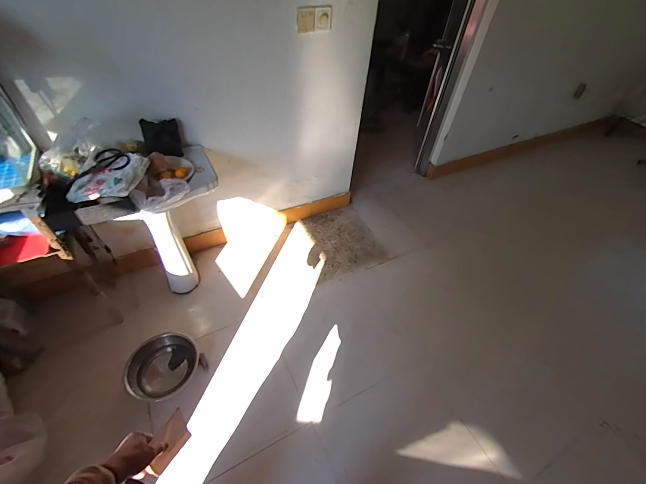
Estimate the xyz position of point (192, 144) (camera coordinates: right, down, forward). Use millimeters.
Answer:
(-676, -506, 1560)

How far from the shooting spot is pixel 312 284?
1936mm

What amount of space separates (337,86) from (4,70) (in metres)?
1.424

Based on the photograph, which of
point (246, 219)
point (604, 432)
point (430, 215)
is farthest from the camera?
point (430, 215)

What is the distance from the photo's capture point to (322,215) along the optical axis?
8.013ft

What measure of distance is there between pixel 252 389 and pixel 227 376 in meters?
0.145

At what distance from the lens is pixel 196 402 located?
1.396 metres

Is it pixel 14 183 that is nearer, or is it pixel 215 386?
pixel 14 183

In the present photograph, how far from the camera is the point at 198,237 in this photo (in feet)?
6.468

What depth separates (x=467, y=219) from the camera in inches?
99.52

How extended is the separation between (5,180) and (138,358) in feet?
2.966

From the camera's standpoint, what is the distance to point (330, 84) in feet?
5.730

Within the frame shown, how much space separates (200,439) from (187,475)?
12.7cm

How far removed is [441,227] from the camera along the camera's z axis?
251.7 centimetres

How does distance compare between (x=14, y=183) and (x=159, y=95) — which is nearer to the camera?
(x=14, y=183)

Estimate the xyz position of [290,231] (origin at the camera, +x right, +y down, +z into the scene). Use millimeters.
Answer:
(-245, -84, 2294)

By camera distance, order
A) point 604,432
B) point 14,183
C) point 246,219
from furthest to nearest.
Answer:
1. point 246,219
2. point 604,432
3. point 14,183

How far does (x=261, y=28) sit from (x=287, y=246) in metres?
1.291

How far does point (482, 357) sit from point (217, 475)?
4.278 ft

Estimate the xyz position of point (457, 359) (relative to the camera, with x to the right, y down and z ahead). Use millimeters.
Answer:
(665, 580, 1485)

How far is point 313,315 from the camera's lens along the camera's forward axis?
1764 mm

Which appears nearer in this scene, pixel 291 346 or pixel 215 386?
pixel 215 386

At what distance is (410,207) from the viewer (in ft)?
8.910
